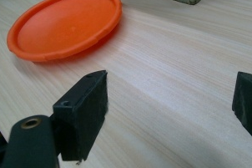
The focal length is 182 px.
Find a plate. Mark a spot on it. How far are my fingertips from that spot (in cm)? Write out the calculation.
Where the fingertips would meet: pixel (166, 78), depth ~ 11.2 cm
Plate: pixel (66, 24), depth ~ 25.5 cm
Ahead = object depth - fingertip depth = 25.5 - 11.2 = 14.3 cm
Right of the fingertips ~ -13.0 cm
Down from the fingertips ~ -6.7 cm
Total distance = sqrt(ahead**2 + right**2 + down**2) = sqrt(14.3**2 + (-13.0)**2 + (-6.7)**2) = 20.5 cm
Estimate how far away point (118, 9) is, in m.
0.23
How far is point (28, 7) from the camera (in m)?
0.33
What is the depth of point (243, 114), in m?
0.09
